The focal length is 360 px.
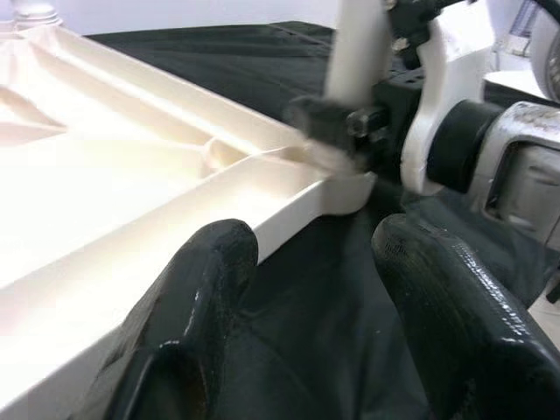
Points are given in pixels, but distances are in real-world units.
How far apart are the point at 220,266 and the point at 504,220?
0.439 feet

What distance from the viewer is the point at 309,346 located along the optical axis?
15.8 cm

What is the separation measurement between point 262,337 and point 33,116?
0.241 meters

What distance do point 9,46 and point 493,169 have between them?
1.316 ft

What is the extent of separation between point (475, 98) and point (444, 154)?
29 mm

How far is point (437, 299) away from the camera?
0.068 m

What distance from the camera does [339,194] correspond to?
21.3 centimetres

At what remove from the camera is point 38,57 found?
1.094 ft

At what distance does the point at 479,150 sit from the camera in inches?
5.83

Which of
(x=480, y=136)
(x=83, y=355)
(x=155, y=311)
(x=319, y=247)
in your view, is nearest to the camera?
(x=155, y=311)

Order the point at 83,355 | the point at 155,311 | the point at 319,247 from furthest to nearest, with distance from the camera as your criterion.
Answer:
the point at 319,247, the point at 83,355, the point at 155,311

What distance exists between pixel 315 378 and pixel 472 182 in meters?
0.107

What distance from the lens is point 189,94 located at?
260 mm

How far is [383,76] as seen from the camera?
17.8 centimetres

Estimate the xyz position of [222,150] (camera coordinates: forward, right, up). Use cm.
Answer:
(23.8, -4.1, 4.0)

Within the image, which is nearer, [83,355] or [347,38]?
[83,355]

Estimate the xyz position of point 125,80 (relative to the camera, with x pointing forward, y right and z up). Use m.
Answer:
(0.294, -0.131, 0.107)

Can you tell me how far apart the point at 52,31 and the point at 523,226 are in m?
0.430

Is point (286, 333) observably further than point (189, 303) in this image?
Yes

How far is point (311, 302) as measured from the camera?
17.7cm

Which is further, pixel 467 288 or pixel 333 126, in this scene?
pixel 333 126

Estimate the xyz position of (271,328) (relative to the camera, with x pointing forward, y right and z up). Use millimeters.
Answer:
(165, -5, -55)

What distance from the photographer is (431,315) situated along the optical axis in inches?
2.72
